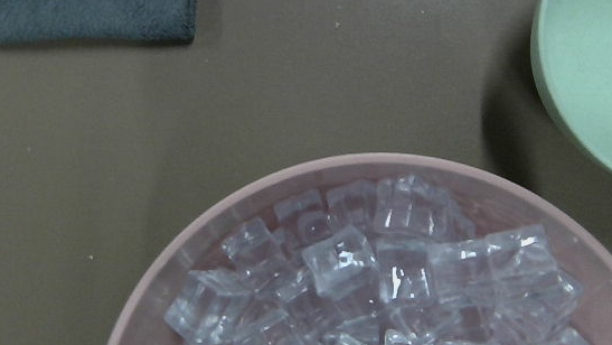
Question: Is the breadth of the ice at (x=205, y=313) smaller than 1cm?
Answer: No

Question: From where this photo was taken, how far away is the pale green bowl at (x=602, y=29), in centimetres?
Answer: It's about 26.8cm away.

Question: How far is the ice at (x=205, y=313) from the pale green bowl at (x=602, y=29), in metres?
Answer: About 0.238m, straight-line.

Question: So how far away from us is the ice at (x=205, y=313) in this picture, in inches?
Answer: The ice at (x=205, y=313) sits about 8.2in away.

